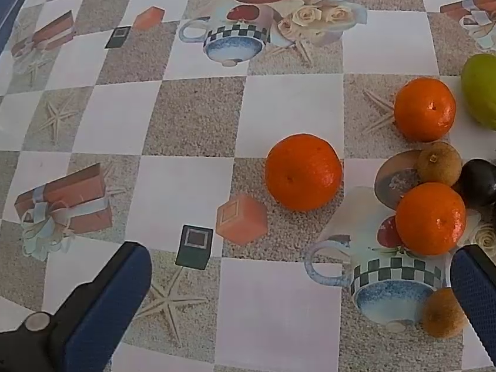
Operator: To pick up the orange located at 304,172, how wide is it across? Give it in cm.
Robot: Just about 4.0 centimetres.
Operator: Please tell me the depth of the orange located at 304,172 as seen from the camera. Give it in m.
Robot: It's roughly 0.177 metres from the lens.
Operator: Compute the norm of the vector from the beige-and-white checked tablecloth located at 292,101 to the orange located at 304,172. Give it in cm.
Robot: Estimated: 7.1 centimetres.
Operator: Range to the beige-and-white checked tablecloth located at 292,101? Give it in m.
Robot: About 0.235 metres from the camera.
